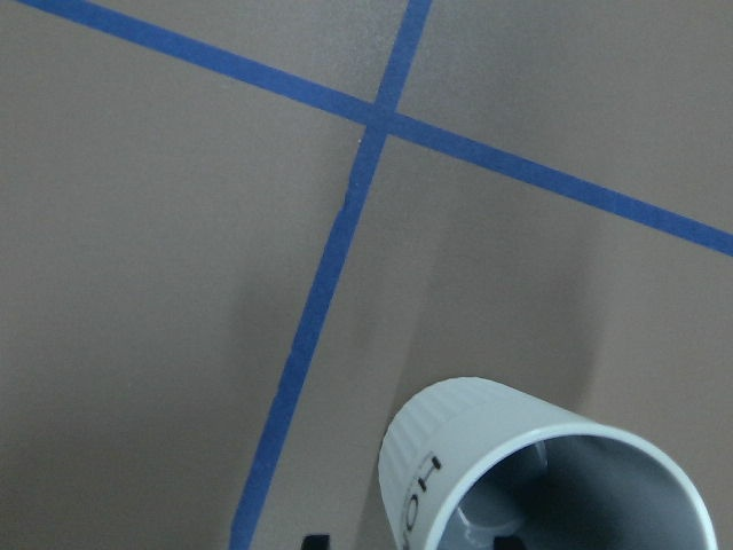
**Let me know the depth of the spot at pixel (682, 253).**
~24.0 centimeters

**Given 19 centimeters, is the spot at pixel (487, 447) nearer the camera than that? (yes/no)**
yes

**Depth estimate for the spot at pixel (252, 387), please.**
~21.9 centimeters

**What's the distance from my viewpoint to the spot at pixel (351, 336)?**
~22.4 centimeters

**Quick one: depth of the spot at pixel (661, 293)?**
~23.9 centimeters

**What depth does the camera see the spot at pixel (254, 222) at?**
~22.1 centimeters

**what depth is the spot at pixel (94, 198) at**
~21.4 centimeters

